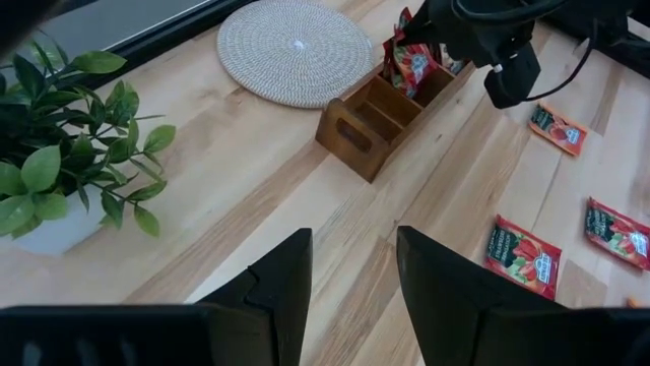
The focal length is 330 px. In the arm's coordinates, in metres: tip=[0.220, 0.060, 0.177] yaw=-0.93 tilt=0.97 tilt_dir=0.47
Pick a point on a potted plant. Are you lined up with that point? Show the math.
Potted plant: at (68, 143)
Where the gripper would land if lowered vertically: (285, 339)
Gap right in the picture ≈ -0.155 m
Gap up in the picture ≈ 0.090 m
Picture right, in the arm's axes = (cos(yaw), sin(yaw)) = (cos(-0.93), sin(-0.93)) = (0.598, -0.802)
Picture up, in the arm's axes = (-sin(yaw), cos(yaw)) = (0.802, 0.598)
Move = gap right × picture right + gap up × picture up = -0.155 × (0.598, -0.802) + 0.090 × (0.802, 0.598) = (-0.021, 0.178) m
New position = tip + move = (0.220, 0.060) + (-0.021, 0.178) = (0.199, 0.238) m
Distance to move = √((-0.021)² + 0.178²) = 0.179 m
Lined up (within 0.02 m)? 0.179 ≥ 0.02, so no
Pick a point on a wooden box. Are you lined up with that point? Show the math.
Wooden box: at (391, 112)
Where the gripper would land if lowered vertically: (285, 339)
Gap right in the picture ≈ 0.099 m
Gap up in the picture ≈ 0.234 m
Picture right, in the arm's axes = (cos(yaw), sin(yaw)) = (cos(-0.93), sin(-0.93)) = (0.598, -0.802)
Picture up, in the arm's axes = (-sin(yaw), cos(yaw)) = (0.802, 0.598)
Move = gap right × picture right + gap up × picture up = 0.099 × (0.598, -0.802) + 0.234 × (0.802, 0.598) = (0.247, 0.061) m
New position = tip + move = (0.220, 0.060) + (0.247, 0.061) = (0.467, 0.121) m
Distance to move = √(0.247² + 0.061²) = 0.254 m
Lined up (within 0.02 m)? 0.254 ≥ 0.02, so no
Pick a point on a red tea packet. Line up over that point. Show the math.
Red tea packet: at (522, 258)
Where the gripper would land if lowered vertically: (285, 339)
Gap right in the picture ≈ 0.230 m
Gap up in the picture ≈ 0.079 m
Picture right, in the arm's axes = (cos(yaw), sin(yaw)) = (cos(-0.93), sin(-0.93)) = (0.598, -0.802)
Picture up, in the arm's axes = (-sin(yaw), cos(yaw)) = (0.802, 0.598)
Move = gap right × picture right + gap up × picture up = 0.230 × (0.598, -0.802) + 0.079 × (0.802, 0.598) = (0.201, -0.137) m
New position = tip + move = (0.220, 0.060) + (0.201, -0.137) = (0.421, -0.077) m
Distance to move = √(0.201² + (-0.137)²) = 0.243 m
Lined up before the move (within 0.02 m)? 0.243 ≥ 0.02, so no
